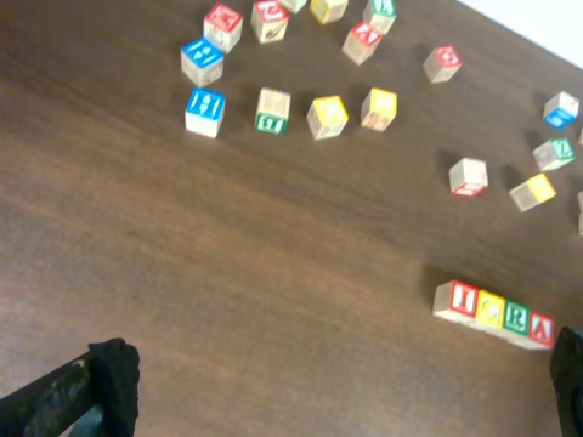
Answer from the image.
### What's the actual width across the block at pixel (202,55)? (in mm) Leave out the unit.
43

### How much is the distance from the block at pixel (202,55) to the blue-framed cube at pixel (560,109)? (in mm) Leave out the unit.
462

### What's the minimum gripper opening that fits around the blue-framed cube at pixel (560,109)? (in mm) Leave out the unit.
41

